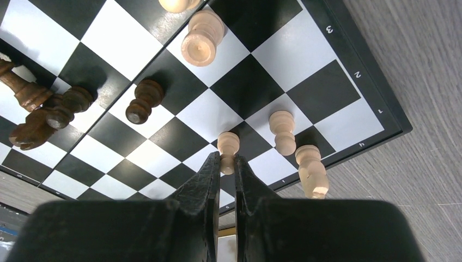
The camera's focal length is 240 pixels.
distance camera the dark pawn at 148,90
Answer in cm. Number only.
13.2
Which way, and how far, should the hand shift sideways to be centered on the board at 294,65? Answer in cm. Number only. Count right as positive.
3.7
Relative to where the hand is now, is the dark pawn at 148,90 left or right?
left
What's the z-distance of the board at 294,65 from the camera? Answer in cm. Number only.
12.7
